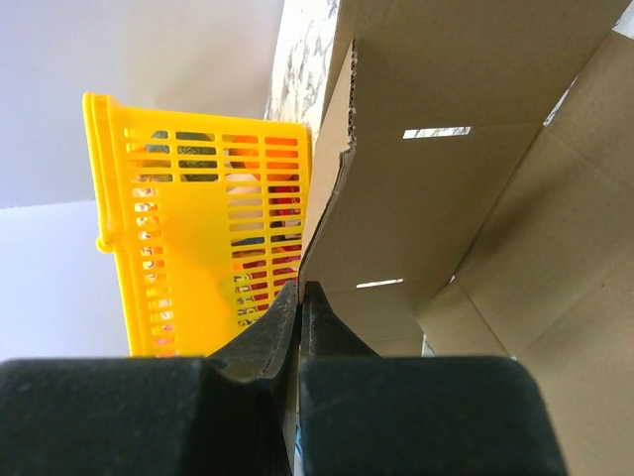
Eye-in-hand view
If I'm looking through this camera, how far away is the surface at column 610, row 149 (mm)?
147 mm.
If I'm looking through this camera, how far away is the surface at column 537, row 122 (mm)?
170 mm.
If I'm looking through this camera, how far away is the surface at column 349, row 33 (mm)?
119 mm.
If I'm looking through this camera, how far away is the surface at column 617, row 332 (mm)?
151 mm.
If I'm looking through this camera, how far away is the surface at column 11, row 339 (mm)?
703 mm.
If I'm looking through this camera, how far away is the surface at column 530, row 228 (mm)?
186 mm.
